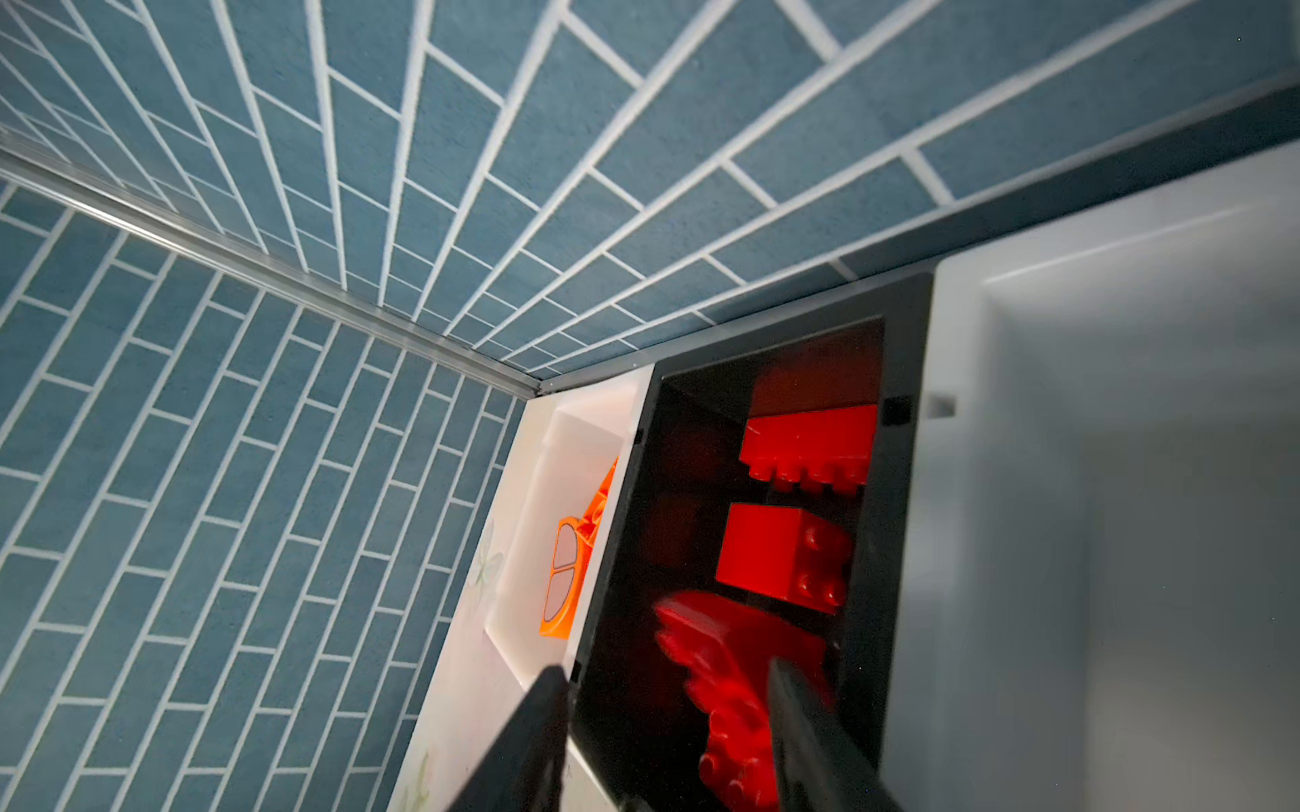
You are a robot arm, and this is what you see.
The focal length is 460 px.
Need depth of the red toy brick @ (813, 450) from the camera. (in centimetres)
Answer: 17.9
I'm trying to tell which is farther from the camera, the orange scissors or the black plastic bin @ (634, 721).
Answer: orange scissors
